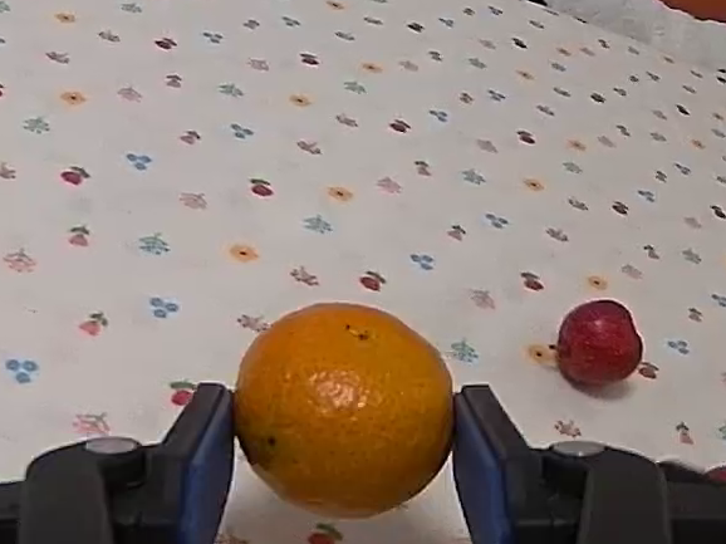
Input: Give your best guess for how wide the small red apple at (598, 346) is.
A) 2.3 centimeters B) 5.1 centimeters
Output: A)
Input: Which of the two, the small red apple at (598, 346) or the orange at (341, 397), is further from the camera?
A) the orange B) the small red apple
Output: B)
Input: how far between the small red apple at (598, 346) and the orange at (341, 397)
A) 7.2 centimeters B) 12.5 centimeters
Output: B)
